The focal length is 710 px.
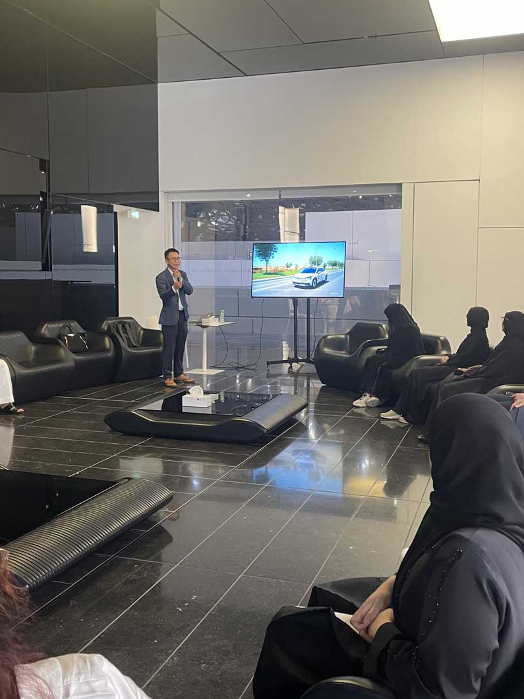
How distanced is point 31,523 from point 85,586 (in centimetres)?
47

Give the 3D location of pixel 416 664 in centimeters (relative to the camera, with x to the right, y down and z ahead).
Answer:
(34, 70, 160)

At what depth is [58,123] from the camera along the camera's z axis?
9387mm

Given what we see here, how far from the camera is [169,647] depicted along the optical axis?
295cm

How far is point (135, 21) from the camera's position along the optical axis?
8.20 metres

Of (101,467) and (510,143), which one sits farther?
(510,143)

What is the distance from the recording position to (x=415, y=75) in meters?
9.66

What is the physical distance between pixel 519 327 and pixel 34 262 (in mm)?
6144

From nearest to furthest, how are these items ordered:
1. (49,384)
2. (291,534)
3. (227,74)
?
1. (291,534)
2. (49,384)
3. (227,74)

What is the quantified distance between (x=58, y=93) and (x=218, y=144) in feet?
8.20

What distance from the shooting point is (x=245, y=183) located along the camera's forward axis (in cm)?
1072

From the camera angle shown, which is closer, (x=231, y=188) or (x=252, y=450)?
(x=252, y=450)

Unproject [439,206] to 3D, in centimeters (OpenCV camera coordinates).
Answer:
(246, -198, 976)

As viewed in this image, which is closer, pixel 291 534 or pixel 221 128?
pixel 291 534

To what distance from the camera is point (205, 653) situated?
2.89 m

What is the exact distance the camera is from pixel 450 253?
9.75 meters

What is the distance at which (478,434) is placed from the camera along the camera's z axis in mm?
1793

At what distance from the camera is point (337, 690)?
1.70 m

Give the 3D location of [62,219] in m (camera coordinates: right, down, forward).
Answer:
(-2.77, -1.81, 9.86)

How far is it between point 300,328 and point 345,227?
5.87 feet

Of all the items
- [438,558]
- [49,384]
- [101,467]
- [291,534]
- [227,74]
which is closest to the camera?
[438,558]

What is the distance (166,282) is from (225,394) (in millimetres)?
2694

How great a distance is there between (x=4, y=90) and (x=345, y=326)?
18.7 feet
